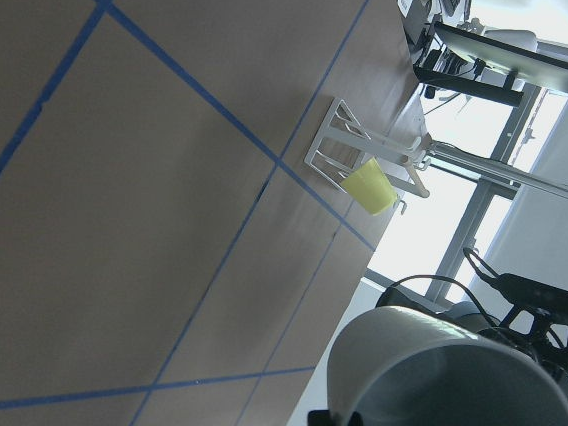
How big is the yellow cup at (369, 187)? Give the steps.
Physical size ≈ 8.2 cm
Endpoints: (356, 170), (385, 209)
Apparent size = √((385 - 356)² + (209 - 170)²) = 49 px
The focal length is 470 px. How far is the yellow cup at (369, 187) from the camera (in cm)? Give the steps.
Depth = focal length · physical size / apparent size = 470 · 8.2 / 49 = 78.7 cm
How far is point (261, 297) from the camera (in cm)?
89.3
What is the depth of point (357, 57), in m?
0.85
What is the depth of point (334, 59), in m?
0.78
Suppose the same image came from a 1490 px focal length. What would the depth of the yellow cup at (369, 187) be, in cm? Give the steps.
Depth = focal length · physical size / apparent size = 1490 · 8.2 / 49 = 249.3 cm
